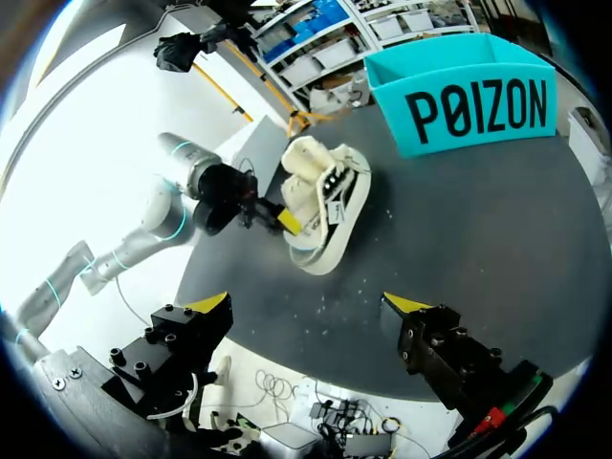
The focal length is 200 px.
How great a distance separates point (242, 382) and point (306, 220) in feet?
4.738

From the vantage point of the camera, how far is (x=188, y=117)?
144.7 centimetres

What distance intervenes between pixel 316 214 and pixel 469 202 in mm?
247

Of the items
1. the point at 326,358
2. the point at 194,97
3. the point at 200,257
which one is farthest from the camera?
the point at 194,97

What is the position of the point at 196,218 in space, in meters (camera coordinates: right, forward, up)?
(-0.167, 0.273, 0.013)

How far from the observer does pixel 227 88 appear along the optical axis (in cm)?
180.2

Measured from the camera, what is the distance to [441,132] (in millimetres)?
264

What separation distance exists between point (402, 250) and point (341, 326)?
5.41 inches

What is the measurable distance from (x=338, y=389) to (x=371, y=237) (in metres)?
0.834

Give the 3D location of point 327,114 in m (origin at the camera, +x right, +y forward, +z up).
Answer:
(0.247, 2.207, 1.387)

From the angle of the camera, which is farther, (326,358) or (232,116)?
(232,116)

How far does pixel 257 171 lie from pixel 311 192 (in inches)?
11.16

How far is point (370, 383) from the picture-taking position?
0.620ft

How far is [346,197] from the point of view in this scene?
33.3 cm

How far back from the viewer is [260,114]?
2.120 metres

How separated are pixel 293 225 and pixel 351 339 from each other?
0.612ft

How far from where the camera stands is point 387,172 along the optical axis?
0.352 m

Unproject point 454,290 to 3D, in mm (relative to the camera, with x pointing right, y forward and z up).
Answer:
(181, 192, -77)

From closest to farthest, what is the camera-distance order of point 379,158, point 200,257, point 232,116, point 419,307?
point 419,307, point 379,158, point 200,257, point 232,116

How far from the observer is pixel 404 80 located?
21.3cm

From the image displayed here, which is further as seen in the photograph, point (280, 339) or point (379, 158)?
point (379, 158)

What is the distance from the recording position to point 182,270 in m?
1.108

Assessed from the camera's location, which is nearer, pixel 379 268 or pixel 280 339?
pixel 379 268
